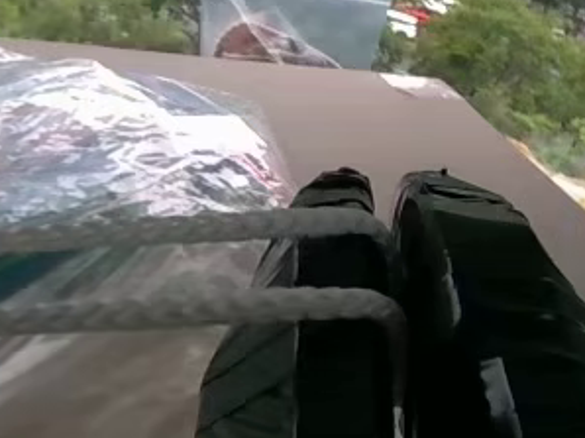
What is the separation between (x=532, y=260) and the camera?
0.072 metres

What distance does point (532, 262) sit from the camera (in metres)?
0.071

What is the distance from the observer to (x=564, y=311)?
66mm

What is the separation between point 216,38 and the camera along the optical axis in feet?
3.009

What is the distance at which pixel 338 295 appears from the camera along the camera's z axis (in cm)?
6.5

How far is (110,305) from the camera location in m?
0.067
